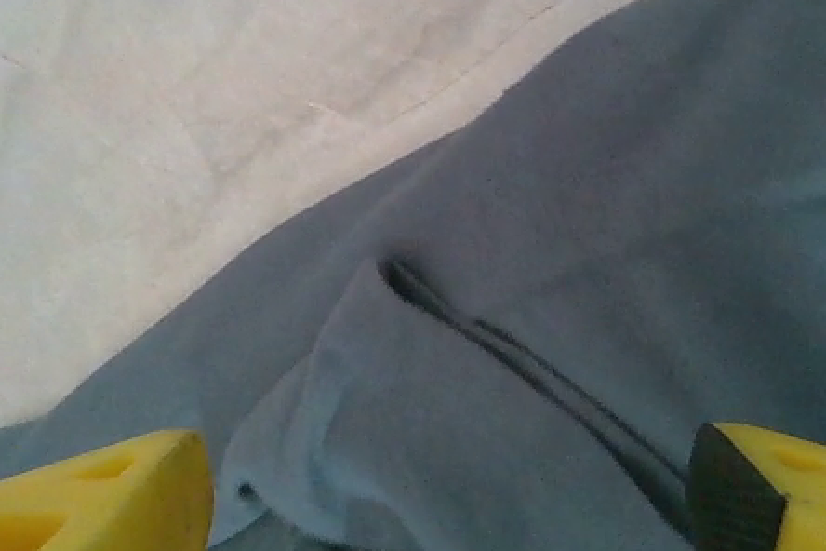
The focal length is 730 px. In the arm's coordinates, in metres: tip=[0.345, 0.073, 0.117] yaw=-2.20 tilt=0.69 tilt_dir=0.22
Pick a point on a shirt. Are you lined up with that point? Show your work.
Shirt: pixel (598, 337)
Going straight down, the gripper lands at: (648, 335)
Offset right in the picture ≈ -0.011 m
Offset up in the picture ≈ -0.002 m
Picture right, in the arm's axes = (cos(yaw), sin(yaw)) = (cos(-2.20), sin(-2.20)) = (-0.589, -0.808)
Picture up, in the arm's axes = (-sin(yaw), cos(yaw)) = (0.808, -0.589)
Move = offset right × picture right + offset up × picture up = -0.011 × (-0.589, -0.808) + (-0.002) × (0.808, -0.589) = (0.005, 0.010) m
New position = tip + move = (0.345, 0.073) + (0.005, 0.010) = (0.350, 0.083) m
Length of the move = √(0.005² + 0.010²) = 0.011 m
Lined up (within 0.02 m)? 0.011 < 0.02, so yes
